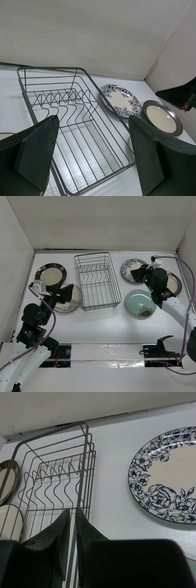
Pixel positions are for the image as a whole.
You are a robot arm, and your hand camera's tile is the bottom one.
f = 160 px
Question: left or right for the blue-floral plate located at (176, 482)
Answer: right

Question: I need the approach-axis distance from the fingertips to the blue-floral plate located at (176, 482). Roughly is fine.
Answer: 0.14m

